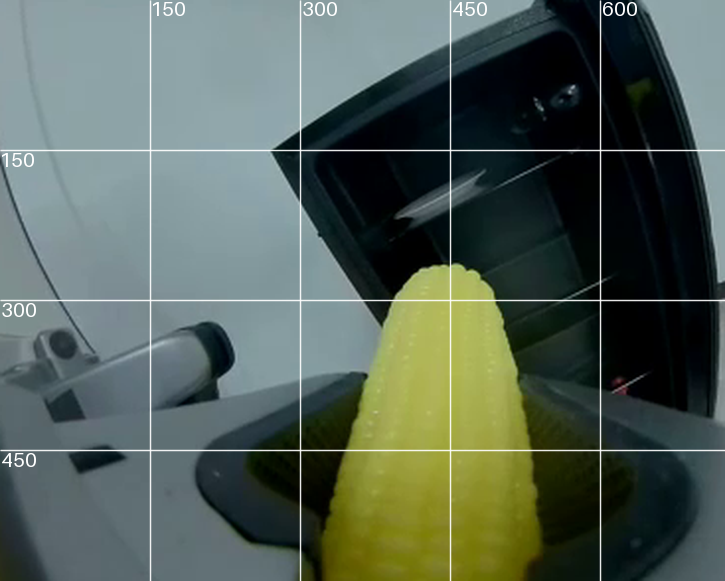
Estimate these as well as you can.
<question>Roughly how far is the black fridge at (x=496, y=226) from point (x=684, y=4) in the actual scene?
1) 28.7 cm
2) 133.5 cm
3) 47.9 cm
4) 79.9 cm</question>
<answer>4</answer>
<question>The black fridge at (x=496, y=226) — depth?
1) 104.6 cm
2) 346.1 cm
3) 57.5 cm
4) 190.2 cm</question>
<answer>3</answer>
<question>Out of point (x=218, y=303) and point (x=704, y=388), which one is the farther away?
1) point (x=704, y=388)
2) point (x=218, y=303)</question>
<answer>2</answer>
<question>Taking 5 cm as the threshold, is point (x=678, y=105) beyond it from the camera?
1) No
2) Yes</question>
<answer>2</answer>
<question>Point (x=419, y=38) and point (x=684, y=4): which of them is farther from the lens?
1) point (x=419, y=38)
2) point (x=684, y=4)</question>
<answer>1</answer>
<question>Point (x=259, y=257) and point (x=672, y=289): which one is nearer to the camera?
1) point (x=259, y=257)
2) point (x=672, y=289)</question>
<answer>2</answer>
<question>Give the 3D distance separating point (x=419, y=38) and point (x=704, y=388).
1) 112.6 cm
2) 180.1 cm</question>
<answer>1</answer>
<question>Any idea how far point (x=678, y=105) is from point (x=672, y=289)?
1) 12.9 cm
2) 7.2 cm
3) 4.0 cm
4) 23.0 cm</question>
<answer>4</answer>
